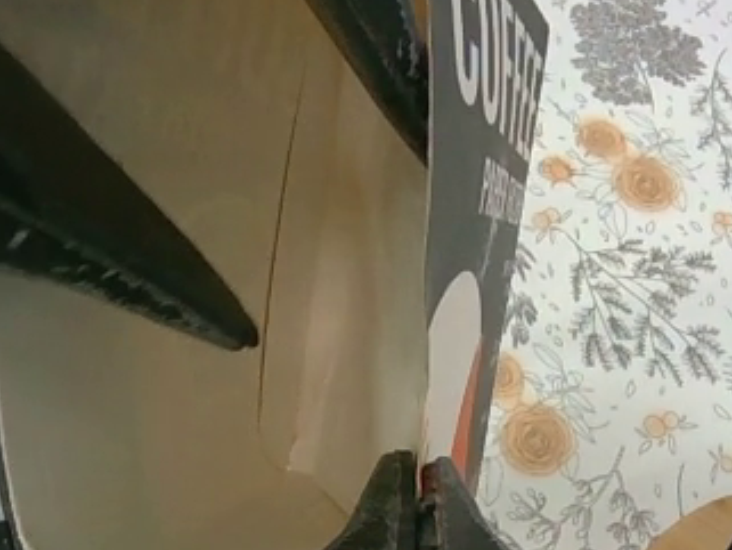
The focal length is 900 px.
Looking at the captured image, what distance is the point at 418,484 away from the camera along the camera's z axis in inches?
5.13

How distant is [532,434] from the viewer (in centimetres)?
46.1

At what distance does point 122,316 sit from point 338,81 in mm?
71

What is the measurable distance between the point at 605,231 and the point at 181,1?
388mm

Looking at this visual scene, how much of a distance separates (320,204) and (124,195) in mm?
82

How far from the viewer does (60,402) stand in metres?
0.161

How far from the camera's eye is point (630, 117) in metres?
0.566

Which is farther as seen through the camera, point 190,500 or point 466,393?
point 190,500

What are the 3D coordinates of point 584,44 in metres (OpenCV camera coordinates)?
(0.144, -0.150, 0.596)

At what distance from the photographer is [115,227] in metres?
0.121

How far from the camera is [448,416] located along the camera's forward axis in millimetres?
151

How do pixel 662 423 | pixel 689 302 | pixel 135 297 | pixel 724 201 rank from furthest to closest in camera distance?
pixel 724 201 > pixel 689 302 > pixel 662 423 > pixel 135 297

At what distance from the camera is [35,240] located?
11.0 cm

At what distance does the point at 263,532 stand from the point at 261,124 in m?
0.088

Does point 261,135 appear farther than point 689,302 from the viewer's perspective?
No

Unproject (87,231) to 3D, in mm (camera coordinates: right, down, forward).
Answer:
(-34, -5, 114)

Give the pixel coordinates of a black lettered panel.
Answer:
(468, 165)

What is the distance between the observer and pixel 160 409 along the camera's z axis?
183 mm
